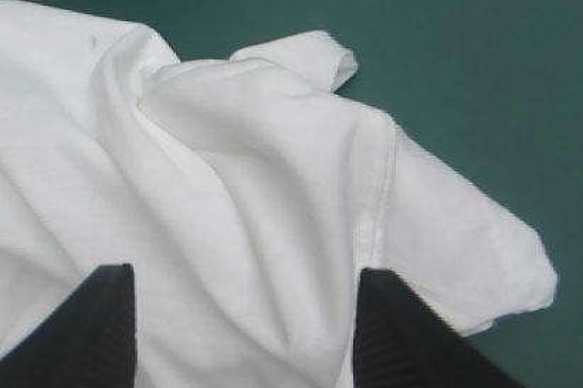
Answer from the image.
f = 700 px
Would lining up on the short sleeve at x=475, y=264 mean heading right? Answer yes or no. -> Yes.
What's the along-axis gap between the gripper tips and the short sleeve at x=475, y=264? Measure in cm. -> 12.0 centimeters.
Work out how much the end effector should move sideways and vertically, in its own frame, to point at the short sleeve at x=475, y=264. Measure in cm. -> Right: 8.5 centimeters and down: 6.2 centimeters.
